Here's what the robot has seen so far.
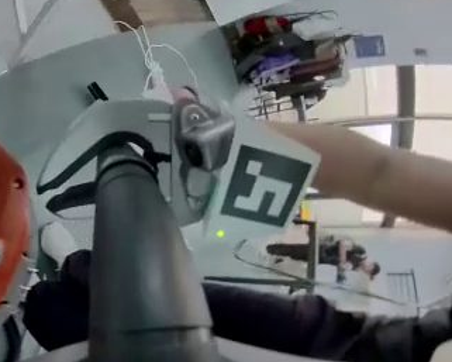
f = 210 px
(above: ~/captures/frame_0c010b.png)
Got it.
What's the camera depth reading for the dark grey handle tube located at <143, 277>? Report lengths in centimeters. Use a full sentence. Looking through the camera, the dark grey handle tube located at <143, 277> is about 6.5 cm away.
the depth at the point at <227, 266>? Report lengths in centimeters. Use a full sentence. In camera coordinates, the point at <227, 266> has a depth of 178.4 cm.
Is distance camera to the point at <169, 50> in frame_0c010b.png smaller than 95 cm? no
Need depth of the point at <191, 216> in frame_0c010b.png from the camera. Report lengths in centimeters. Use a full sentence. The point at <191, 216> in frame_0c010b.png is at a depth of 18.0 cm.
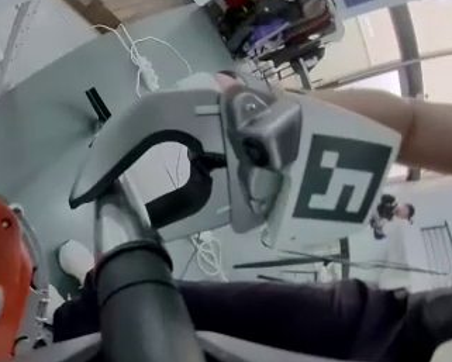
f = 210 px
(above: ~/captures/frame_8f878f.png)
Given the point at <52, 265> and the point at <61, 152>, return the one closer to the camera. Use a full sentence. Of the point at <52, 265> and the point at <61, 152>, the camera is closer to the point at <52, 265>.
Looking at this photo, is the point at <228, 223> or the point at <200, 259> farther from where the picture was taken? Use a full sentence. Out of the point at <228, 223> and the point at <200, 259>, the one further from the camera is the point at <200, 259>.
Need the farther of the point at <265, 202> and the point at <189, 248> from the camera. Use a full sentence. Seen from the camera, of the point at <265, 202> and the point at <189, 248> the further one is the point at <189, 248>.
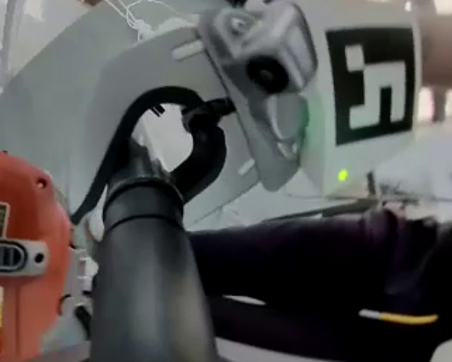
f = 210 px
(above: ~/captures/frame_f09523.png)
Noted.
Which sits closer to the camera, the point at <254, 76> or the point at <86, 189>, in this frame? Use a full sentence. In the comparison between the point at <254, 76> and the point at <86, 189>, the closer to the camera is the point at <86, 189>.
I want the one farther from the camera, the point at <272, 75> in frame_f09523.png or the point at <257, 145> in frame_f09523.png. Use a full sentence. Of the point at <272, 75> in frame_f09523.png and the point at <257, 145> in frame_f09523.png, the camera is farther from the point at <257, 145> in frame_f09523.png.
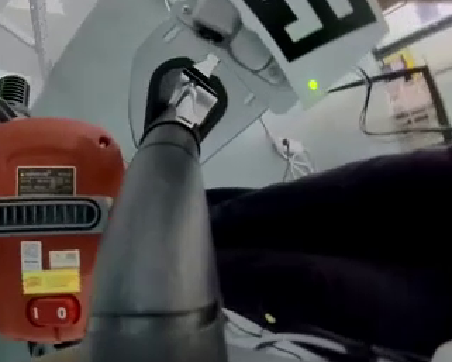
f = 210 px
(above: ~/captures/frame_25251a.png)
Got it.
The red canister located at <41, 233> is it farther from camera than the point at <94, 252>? no
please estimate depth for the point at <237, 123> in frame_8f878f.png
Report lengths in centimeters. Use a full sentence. The camera sees the point at <237, 123> in frame_8f878f.png at a depth of 12.0 cm.
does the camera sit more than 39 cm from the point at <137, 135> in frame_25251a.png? no
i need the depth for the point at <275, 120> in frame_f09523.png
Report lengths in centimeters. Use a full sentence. From the lens, the point at <275, 120> in frame_f09523.png is about 13.3 cm away.
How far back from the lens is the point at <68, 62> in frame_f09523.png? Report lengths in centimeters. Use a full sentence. The scene depth at the point at <68, 62> in frame_f09523.png is 64.6 cm.
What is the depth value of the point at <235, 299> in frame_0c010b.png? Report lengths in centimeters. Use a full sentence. As far as I can tell, the point at <235, 299> in frame_0c010b.png is 32.5 cm from the camera.
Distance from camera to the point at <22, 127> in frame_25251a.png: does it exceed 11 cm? yes
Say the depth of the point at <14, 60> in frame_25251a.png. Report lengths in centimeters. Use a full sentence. The point at <14, 60> in frame_25251a.png is at a depth of 56.5 cm.
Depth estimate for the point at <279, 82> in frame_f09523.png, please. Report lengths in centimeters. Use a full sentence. In camera coordinates, the point at <279, 82> in frame_f09523.png has a depth of 11.5 cm.
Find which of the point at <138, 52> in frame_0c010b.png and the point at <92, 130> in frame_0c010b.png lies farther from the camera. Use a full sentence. Between the point at <138, 52> in frame_0c010b.png and the point at <92, 130> in frame_0c010b.png, the more distant from the lens is the point at <138, 52> in frame_0c010b.png.
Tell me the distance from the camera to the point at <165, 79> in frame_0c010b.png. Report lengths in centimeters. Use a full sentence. The camera is separated from the point at <165, 79> in frame_0c010b.png by 130.5 cm.
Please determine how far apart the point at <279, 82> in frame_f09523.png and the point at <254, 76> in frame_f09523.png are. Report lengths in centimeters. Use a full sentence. The point at <279, 82> in frame_f09523.png and the point at <254, 76> in frame_f09523.png are 1.4 cm apart.
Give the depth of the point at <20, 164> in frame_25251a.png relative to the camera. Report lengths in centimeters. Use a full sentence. From the lens, the point at <20, 164> in frame_25251a.png is about 14.4 cm away.
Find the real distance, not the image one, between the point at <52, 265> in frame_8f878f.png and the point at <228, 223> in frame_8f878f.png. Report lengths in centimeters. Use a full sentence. distance from the point at <52, 265> in frame_8f878f.png to the point at <228, 223> in frame_8f878f.png is roughly 61.5 cm
